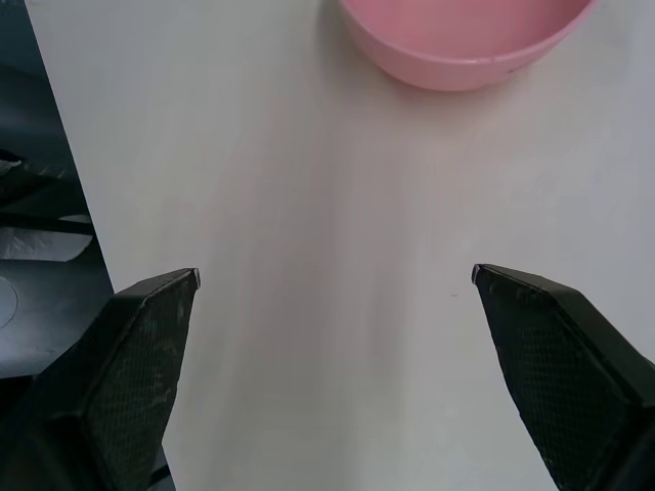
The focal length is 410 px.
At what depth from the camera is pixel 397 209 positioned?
22.2cm

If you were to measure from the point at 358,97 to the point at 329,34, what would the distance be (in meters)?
0.051

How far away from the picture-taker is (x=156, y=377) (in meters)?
0.076

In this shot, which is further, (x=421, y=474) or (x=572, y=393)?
(x=421, y=474)

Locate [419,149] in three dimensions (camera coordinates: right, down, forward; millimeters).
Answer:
(54, -53, 227)

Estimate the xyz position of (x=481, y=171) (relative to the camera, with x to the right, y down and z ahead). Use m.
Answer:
(0.088, -0.041, 0.224)

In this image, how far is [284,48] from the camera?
0.249 meters

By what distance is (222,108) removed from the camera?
0.801ft

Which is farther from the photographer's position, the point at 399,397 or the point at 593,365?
the point at 399,397

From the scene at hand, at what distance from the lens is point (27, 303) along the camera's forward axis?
0.318 m

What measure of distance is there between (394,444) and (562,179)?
0.164 metres

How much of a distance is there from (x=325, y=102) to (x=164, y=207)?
11.3 centimetres

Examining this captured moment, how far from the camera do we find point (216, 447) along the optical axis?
19.9 centimetres

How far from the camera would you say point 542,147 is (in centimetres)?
22.1

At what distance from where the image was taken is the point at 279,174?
229mm

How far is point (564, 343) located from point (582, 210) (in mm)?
176

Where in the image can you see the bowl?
(461, 40)

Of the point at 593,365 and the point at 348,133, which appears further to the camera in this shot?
the point at 348,133
